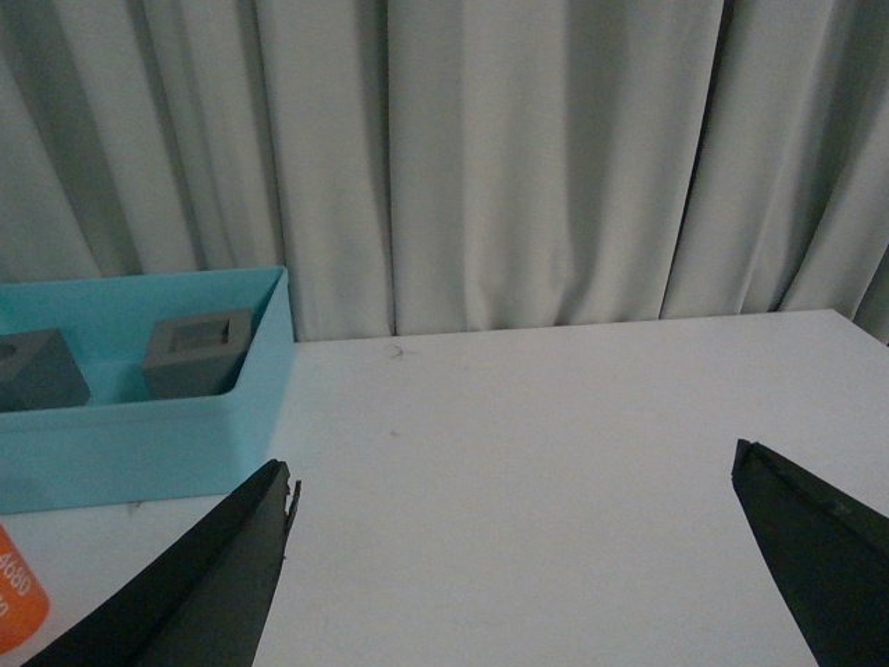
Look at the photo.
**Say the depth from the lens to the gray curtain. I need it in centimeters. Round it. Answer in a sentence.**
It's roughly 55 cm from the lens.

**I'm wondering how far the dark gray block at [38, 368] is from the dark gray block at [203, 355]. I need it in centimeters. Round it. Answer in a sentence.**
The distance is about 15 cm.

